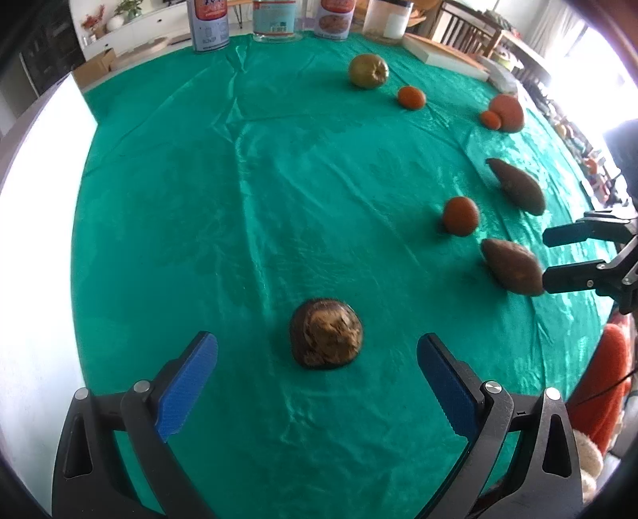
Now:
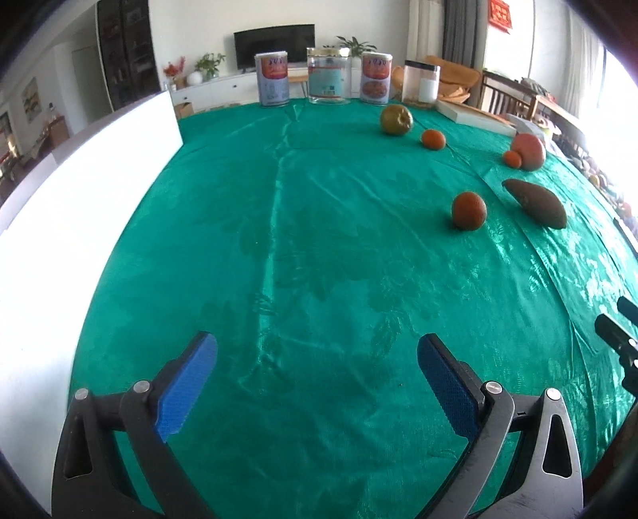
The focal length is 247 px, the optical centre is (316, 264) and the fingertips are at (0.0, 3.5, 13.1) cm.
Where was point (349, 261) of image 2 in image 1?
[348, 300]
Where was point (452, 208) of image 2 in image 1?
[444, 211]
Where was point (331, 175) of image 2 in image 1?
[305, 164]
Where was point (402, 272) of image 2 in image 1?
[402, 302]
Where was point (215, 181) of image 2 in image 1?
[162, 186]
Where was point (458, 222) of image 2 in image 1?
[450, 228]
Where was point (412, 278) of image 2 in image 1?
[411, 307]
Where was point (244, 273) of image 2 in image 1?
[244, 333]
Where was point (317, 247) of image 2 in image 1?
[312, 285]
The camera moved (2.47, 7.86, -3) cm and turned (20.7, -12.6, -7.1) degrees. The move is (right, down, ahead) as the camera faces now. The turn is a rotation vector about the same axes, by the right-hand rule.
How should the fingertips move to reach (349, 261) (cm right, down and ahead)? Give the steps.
In image 1: (348, 300)
Lens distortion: small
Corrected for the turn = (348, 300) rotated by (-20.7, 12.6, 7.1) degrees = (403, 415)
Parallax in y = 415 - 261 = 154 px
Pixels from centre = 415 - 264 = 151 px
Depth = (focal length * move down - pixels from centre * move ahead) / parallax = (247 * 7.86 - 151 * (-3)) / 154 = (1941.42 - (-453)) / 154 = 2394.42 / 154 = 15.5 cm
Right of the camera = (x - centre x) * depth / focal length = (349 - 316) * 15.5 / 247 = 2.1 cm
Down from the camera = (y - centre y) * depth / focal length = (261 - 264) * 15.5 / 247 = -0.2 cm
Offset = (right, down, depth) - fingertips = (2.1, -0.2, 15.5) - (0.0, 3.5, 13.1) = (2.1, -3.7, 2.4) cm
Between the fingers? no
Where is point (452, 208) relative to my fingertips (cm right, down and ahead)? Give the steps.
In image 1: (444, 211)
Lens distortion: noticeable, but triangulation still works here
Corrected for the turn = (444, 211) rotated by (-20.7, 12.6, 7.1) degrees = (524, 323)
Parallax in y = 323 - 208 = 115 px
Pixels from centre = 323 - 264 = 59 px
Depth = (focal length * move down - pixels from centre * move ahead) / parallax = (247 * 7.86 - 59 * (-3)) / 115 = (1941.42 - (-177)) / 115 = 2118.42 / 115 = 18.4 cm
Right of the camera: about 11.7 cm
Down from the camera: about -4.8 cm
Offset = (right, down, depth) - fingertips = (11.7, -4.8, 18.4) - (0.0, 3.5, 13.1) = (11.7, -8.3, 5.3) cm
Between the fingers? no
